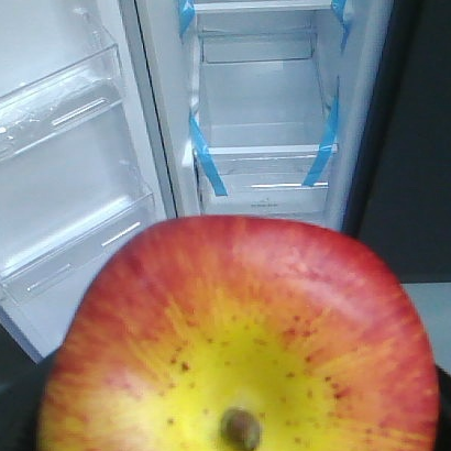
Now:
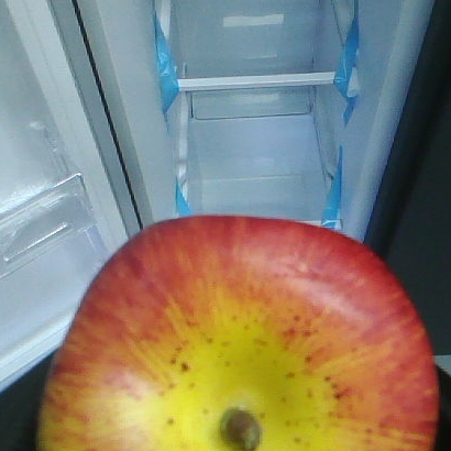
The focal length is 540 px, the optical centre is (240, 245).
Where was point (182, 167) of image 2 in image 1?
[194, 98]
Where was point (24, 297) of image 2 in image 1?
[59, 184]
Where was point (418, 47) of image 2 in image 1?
out of view
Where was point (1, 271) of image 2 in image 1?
[48, 132]
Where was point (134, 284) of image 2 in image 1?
moved
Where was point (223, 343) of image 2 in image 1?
moved
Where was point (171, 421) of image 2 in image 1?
moved
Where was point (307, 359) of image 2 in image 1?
moved
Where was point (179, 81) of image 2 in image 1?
[195, 5]
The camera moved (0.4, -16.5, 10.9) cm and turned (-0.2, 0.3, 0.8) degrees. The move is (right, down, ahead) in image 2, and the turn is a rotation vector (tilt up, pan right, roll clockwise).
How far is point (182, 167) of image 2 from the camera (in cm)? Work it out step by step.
Same point in image 1: (194, 98)
Lens distortion: small
Without the rotation = (194, 98) rotated by (0.2, -0.3, -0.8) degrees = (189, 97)
Shift in y = 97 - 167 = -70 px
Pixels from centre = 97 - 245 = -148 px
Depth = (focal length * move down - pixels from centre * move ahead) / shift = (540 * (-16.5) - (-148) * 10.9) / (-70) = (-8910 - (-1613.2)) / (-70) = -7296.8 / (-70) = 104.2 cm
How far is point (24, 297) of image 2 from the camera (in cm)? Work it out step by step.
Same point in image 1: (59, 184)
Lens distortion: small
Without the rotation = (59, 184) rotated by (0.2, -0.3, -0.8) degrees = (55, 185)
Shift in y = 185 - 297 = -112 px
Pixels from centre = 185 - 245 = -60 px
Depth = (focal length * move down - pixels from centre * move ahead) / shift = (540 * (-16.5) - (-60) * 10.9) / (-112) = (-8910 - (-654)) / (-112) = -8256 / (-112) = 73.7 cm
